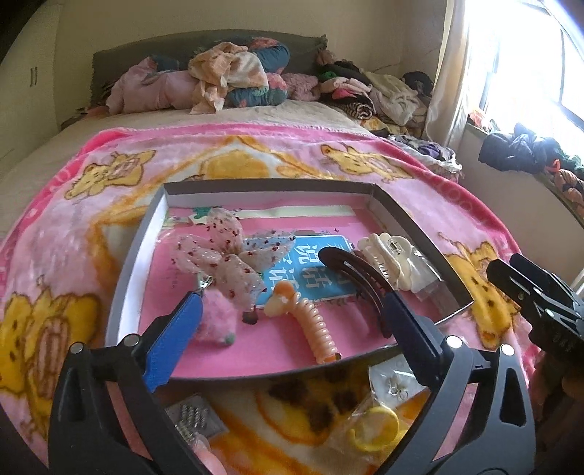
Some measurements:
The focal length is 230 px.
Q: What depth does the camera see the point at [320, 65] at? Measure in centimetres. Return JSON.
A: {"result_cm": 149.5}
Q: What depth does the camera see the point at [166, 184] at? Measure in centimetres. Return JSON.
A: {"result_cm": 24.5}
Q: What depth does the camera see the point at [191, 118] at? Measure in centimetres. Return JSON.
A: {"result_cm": 75.0}
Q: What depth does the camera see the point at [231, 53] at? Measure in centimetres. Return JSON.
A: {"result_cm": 84.5}
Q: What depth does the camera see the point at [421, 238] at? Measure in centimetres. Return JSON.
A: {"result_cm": 23.4}
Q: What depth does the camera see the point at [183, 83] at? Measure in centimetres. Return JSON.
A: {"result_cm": 83.9}
